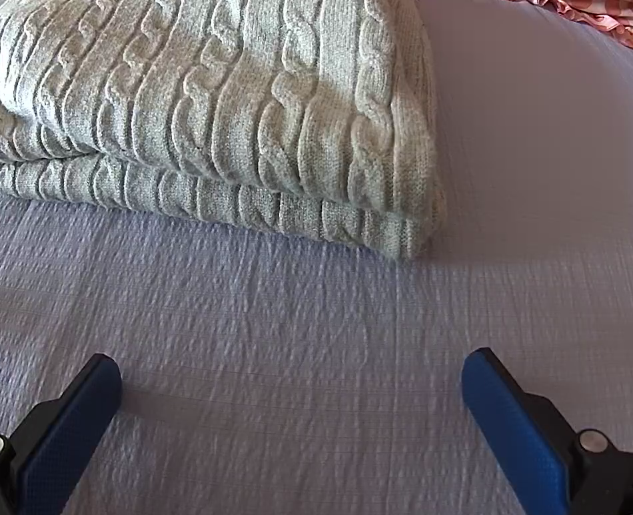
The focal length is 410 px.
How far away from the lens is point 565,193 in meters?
0.153

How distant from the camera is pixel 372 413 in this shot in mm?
107

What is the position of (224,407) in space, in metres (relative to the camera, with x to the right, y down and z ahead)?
(-0.025, 0.042, 0.106)

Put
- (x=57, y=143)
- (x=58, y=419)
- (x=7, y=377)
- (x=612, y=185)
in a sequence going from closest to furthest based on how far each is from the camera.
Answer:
(x=58, y=419), (x=7, y=377), (x=57, y=143), (x=612, y=185)

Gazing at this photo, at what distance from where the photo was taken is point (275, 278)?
0.421 feet

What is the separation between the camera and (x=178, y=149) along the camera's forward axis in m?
0.114

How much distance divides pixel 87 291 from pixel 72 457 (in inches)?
2.50

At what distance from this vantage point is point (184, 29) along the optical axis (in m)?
0.130

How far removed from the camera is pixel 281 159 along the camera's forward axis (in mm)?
109

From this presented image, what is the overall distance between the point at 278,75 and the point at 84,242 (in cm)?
9.0

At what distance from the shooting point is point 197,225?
13.9 centimetres

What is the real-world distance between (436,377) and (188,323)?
75mm

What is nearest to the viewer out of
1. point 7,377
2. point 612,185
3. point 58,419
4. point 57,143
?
point 58,419

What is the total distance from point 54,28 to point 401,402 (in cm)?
18.7

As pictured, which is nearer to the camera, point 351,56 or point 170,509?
point 170,509

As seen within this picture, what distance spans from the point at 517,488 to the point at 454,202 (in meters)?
0.104

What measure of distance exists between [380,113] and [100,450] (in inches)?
4.99

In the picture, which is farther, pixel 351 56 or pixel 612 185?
pixel 612 185

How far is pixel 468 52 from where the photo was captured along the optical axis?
21.3 centimetres

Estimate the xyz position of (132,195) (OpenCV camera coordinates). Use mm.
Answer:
(-64, -21, 133)

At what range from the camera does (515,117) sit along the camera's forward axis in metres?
0.179

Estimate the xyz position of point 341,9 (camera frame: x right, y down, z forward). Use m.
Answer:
(0.010, -0.084, 0.121)

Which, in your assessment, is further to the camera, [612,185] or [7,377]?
[612,185]
